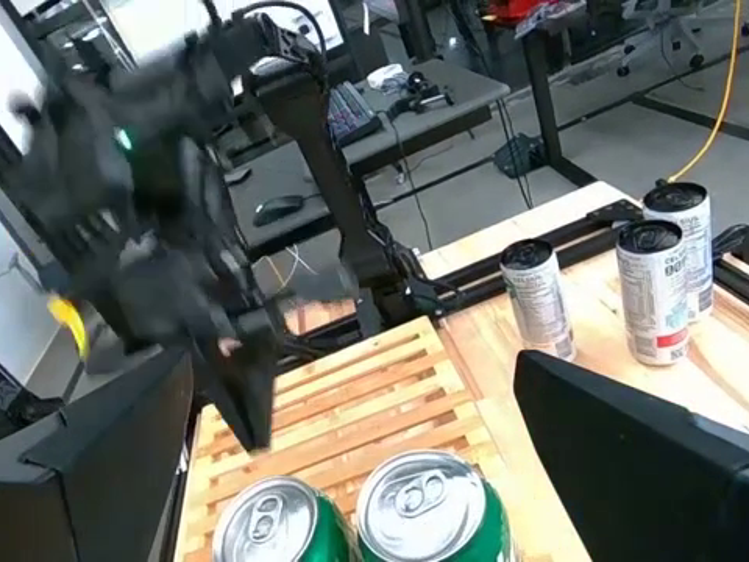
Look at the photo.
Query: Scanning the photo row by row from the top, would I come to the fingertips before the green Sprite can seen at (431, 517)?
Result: yes
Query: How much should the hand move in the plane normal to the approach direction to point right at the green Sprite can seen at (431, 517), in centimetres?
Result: right 3.4cm, down 10.1cm
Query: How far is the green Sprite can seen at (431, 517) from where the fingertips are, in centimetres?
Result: 12.0cm
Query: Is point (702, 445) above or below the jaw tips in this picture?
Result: below
